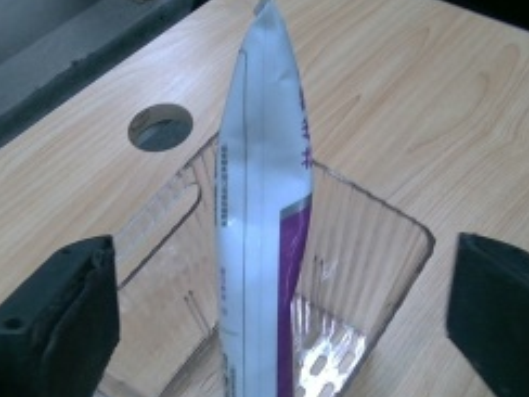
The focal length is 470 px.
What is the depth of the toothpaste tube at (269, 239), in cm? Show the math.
Actual size ≈ 3.2 cm
Endpoints: (217, 239), (304, 239)
Size in the image = 304 - 217 = 87 px
Distance = focal length · actual size / size in the image = 470 · 3.2 / 87 = 17.3 cm
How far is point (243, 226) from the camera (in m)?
0.169
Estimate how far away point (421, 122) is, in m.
0.326
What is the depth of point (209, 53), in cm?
39.1
